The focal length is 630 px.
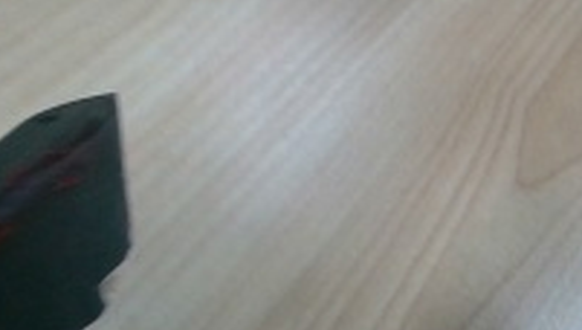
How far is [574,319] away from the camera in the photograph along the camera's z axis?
0.436 ft

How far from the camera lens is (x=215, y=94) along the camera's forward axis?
16.3 centimetres

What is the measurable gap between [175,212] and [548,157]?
91 mm

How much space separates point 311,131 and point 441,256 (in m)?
0.044

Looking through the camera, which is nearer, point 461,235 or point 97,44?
point 461,235

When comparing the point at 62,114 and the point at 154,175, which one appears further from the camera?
the point at 154,175

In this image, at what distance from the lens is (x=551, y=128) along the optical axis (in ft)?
0.514

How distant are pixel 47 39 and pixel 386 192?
0.327 ft

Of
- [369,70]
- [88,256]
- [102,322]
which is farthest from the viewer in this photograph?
[369,70]

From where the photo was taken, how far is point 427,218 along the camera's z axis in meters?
0.145

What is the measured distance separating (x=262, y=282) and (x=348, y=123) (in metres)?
0.046

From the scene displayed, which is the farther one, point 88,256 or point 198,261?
point 198,261

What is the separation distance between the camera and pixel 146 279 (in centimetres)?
13.9

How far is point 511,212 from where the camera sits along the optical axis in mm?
145

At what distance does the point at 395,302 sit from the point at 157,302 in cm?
5.0

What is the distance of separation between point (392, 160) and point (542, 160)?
0.038 metres

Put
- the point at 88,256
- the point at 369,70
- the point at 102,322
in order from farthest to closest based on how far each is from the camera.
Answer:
the point at 369,70, the point at 102,322, the point at 88,256

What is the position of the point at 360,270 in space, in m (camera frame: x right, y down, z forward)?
(0.015, 0.023, 0.139)

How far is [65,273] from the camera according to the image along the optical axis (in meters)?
0.077

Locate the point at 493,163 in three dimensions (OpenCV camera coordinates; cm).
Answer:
(5.0, 0.0, 15.2)

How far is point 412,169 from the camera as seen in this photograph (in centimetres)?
15.2

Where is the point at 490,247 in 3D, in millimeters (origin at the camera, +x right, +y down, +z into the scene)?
(45, 19, 141)

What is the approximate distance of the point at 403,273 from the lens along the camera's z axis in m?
0.139
